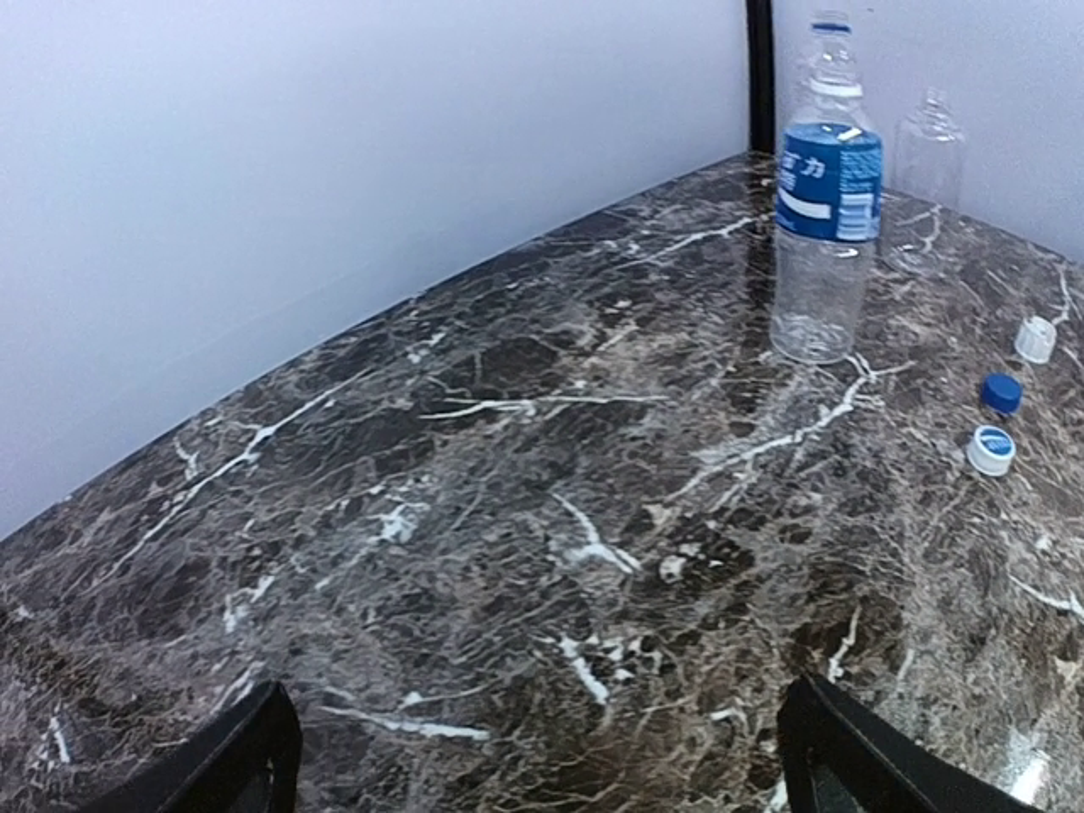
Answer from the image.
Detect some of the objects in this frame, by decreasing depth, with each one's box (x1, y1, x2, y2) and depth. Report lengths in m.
1. clear empty bottle: [881, 88, 965, 276]; 0.372 m
2. blue bottle cap: [981, 373, 1023, 415]; 0.309 m
3. plastic bottle with blue label: [771, 12, 882, 364]; 0.288 m
4. white bottle cap: [967, 425, 1016, 476]; 0.273 m

